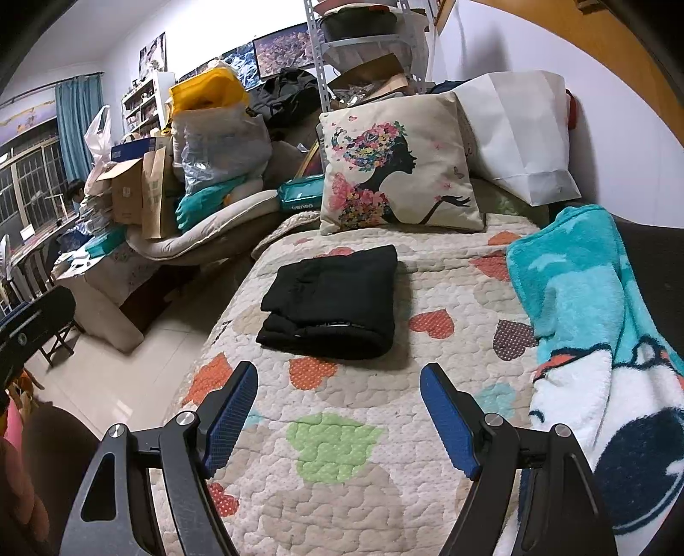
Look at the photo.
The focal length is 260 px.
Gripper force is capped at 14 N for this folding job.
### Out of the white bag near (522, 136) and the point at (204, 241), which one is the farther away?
point at (204, 241)

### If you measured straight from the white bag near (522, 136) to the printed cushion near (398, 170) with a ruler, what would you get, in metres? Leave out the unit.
0.310

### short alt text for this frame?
Gripper over quilt with folded black fabric

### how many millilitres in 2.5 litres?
There are 2500 millilitres in 2.5 litres.

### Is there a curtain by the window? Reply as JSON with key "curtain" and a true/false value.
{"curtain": true}

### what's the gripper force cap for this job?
The gripper force is capped at 14 N.

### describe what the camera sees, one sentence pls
A two-fingered gripper faces a folded black cloth item on a patterned quilt, in a cluttered room with a cushion, bags, boxes and shelves behind it.

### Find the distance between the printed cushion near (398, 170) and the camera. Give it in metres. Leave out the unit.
0.506

